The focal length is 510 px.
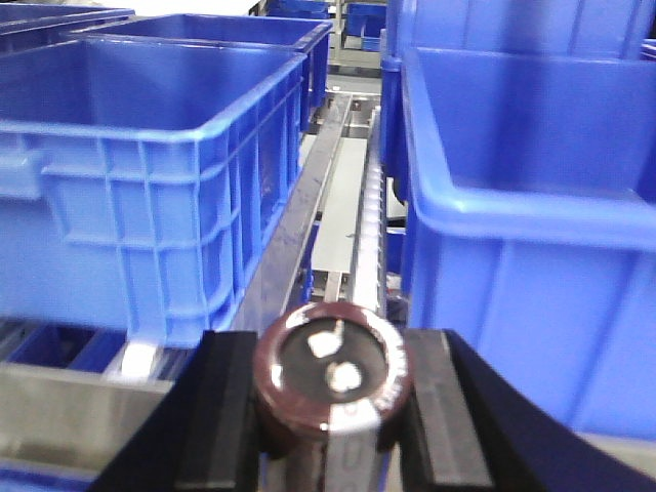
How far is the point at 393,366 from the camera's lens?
3.58 inches

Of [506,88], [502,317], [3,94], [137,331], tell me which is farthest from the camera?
[506,88]

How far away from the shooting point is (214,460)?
0.073 metres

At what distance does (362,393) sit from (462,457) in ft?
0.060

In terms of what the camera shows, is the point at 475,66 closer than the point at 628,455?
No

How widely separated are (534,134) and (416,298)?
1.513 ft

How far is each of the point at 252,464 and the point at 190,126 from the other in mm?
700

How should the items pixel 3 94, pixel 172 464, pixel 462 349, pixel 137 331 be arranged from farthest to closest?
pixel 3 94 → pixel 137 331 → pixel 462 349 → pixel 172 464

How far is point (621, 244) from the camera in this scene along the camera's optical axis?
0.788 feet

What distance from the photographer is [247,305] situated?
42.8cm

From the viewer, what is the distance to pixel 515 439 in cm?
7.3

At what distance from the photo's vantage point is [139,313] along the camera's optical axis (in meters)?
0.376

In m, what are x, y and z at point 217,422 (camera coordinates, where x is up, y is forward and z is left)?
(-0.030, 0.080, 0.018)

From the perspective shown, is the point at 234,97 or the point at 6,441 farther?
the point at 234,97

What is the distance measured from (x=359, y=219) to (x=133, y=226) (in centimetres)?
33.2

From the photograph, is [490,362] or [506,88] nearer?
[490,362]

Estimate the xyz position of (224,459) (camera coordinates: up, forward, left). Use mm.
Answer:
(-33, 73, 15)

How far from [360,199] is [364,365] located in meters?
0.598

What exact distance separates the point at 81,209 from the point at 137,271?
5.5 centimetres

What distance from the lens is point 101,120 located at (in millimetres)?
732

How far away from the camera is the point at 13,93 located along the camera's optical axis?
552 mm

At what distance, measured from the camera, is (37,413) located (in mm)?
335

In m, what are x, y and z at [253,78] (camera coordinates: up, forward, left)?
(0.200, 0.688, 0.104)
